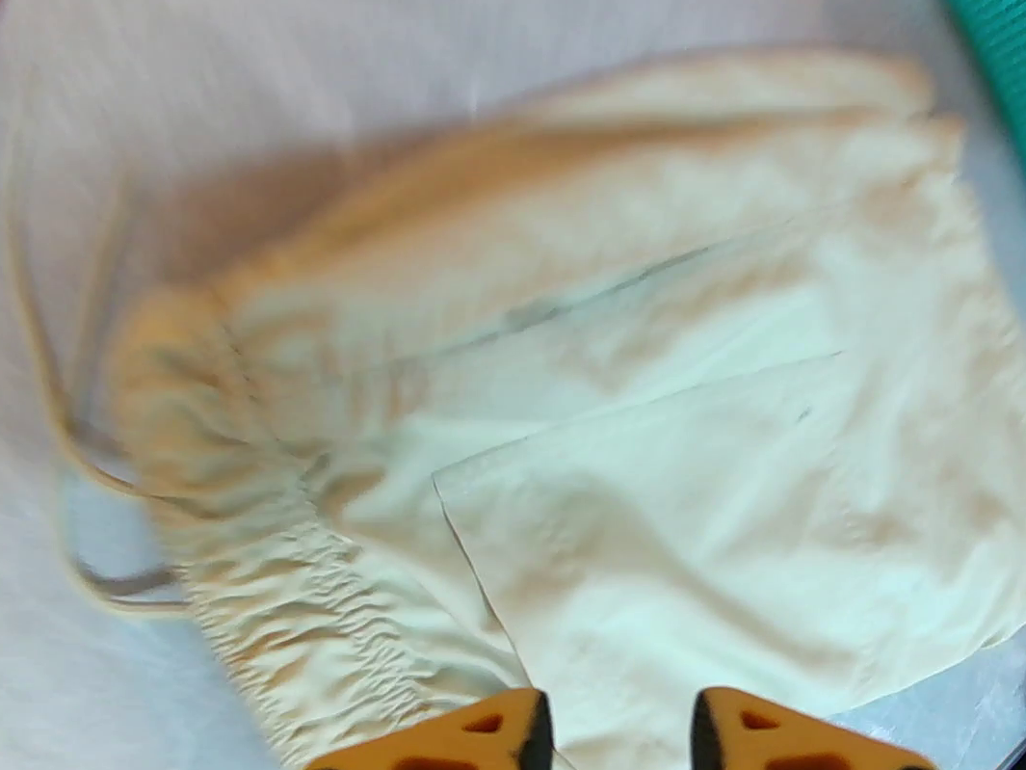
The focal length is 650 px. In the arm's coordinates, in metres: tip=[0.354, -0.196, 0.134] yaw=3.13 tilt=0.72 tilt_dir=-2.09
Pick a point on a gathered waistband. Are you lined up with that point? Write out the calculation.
Gathered waistband: pixel (276, 557)
Spot straight below the gripper: (426, 570)
Gap right in the image ≈ -0.049 m
Gap up in the image ≈ 0.003 m
Image right, in the arm's axes = (cos(yaw), sin(yaw)) = (cos(3.13), sin(3.13)) = (-1.000, 0.012)
Image up, in the arm's axes = (-sin(yaw), cos(yaw)) = (-0.012, -1.000)
Move = gap right * image right + gap up * image up = -0.049 * (-1.000, 0.012) + 0.003 * (-0.012, -1.000) = (0.049, -0.004) m
Target = tip + move = (0.354, -0.196) + (0.049, -0.004) = (0.403, -0.200) m
Distance to move = sqrt(0.049^2 + (-0.004)^2) = 0.049 m
Lined up (within 0.02 m)? 0.049 >= 0.02, so no
